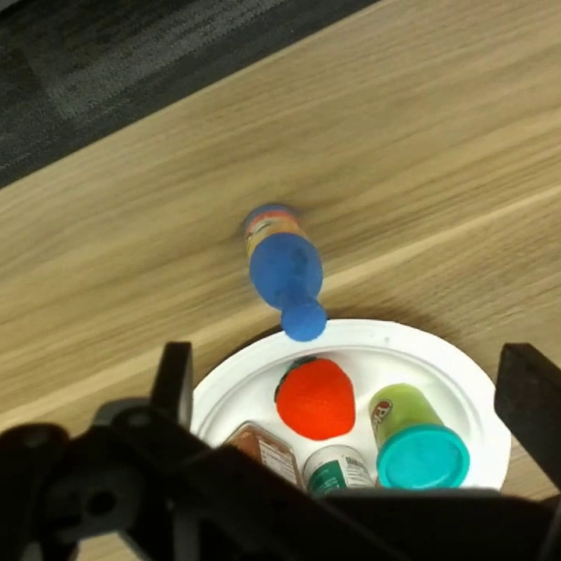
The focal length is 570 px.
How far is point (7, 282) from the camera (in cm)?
32.0
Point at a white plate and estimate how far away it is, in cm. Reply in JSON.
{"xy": [383, 351], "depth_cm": 33.2}
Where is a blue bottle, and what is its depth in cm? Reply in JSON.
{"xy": [287, 271], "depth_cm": 23.9}
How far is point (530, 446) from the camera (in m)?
0.142
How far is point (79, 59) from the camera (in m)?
1.321
